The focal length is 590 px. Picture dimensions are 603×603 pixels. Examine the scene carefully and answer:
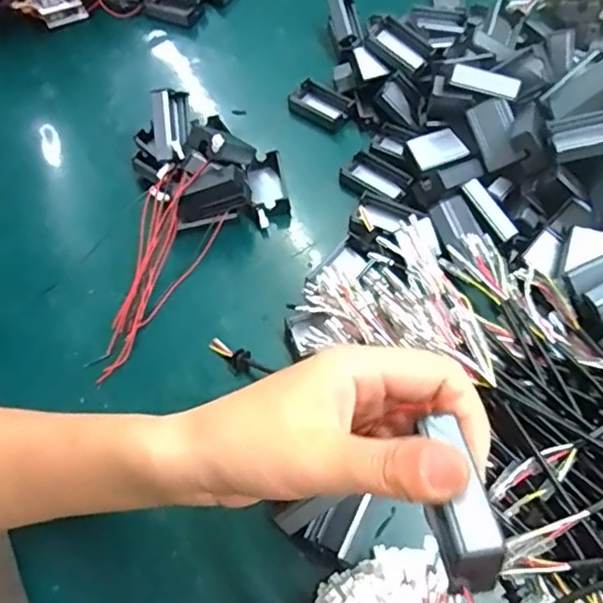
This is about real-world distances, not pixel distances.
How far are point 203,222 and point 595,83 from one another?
286 millimetres

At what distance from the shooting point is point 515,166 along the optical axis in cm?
43.5

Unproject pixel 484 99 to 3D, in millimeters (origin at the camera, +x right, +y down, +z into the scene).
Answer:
(134, -148, 430)

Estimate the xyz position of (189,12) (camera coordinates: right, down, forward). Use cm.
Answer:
(-11.1, -28.5, 57.5)

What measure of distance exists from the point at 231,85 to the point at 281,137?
7.5 centimetres

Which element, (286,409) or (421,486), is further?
(286,409)

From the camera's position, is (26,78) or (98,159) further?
(26,78)

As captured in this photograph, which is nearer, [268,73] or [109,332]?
[109,332]

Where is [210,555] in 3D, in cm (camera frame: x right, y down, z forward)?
(-5.3, 14.6, 33.9)

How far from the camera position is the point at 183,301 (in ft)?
1.379

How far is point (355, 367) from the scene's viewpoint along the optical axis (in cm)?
22.9

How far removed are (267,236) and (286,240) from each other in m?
0.016

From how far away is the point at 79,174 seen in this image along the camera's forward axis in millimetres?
477

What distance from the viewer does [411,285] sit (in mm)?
390

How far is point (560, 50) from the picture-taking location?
16.57 inches

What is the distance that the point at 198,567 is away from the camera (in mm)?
336

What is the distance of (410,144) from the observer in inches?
17.93

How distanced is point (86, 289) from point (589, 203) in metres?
0.355

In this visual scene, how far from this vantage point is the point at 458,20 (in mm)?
536

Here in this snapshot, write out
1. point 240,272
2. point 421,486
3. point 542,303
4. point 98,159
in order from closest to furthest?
1. point 421,486
2. point 542,303
3. point 240,272
4. point 98,159

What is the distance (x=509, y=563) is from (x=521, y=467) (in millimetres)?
51

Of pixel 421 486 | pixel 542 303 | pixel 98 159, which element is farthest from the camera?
pixel 98 159

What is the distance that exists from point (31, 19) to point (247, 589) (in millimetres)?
546
